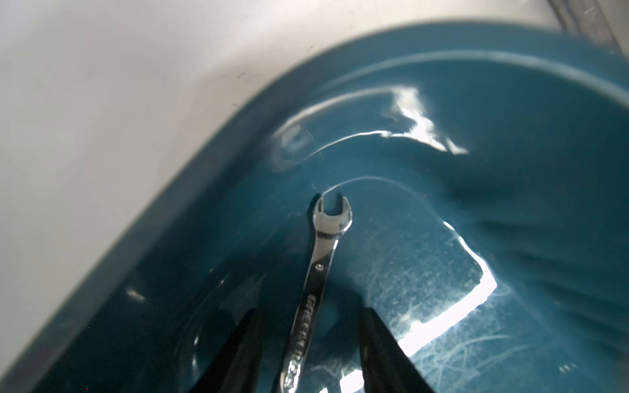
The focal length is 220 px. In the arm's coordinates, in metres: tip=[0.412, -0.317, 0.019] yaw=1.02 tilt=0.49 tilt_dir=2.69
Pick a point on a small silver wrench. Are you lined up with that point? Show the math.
Small silver wrench: pixel (330, 225)
Spot straight below the gripper: (312, 317)
Gap right in the image ≈ 0.008 m
Gap up in the image ≈ 0.037 m
Image right, in the arm's axes = (cos(yaw), sin(yaw)) = (cos(1.02), sin(1.02)) = (0.523, 0.852)
Image up, in the arm's axes = (-sin(yaw), cos(yaw)) = (-0.852, 0.523)
Move = gap right × image right + gap up × image up = 0.008 × (0.523, 0.852) + 0.037 × (-0.852, 0.523) = (-0.027, 0.026) m
Goal = tip + move = (0.412, -0.317) + (-0.027, 0.026) = (0.385, -0.291) m
Length of the move = √((-0.027)² + 0.026²) = 0.037 m
Lined up (within 0.02 m)? 0.037 ≥ 0.02, so no
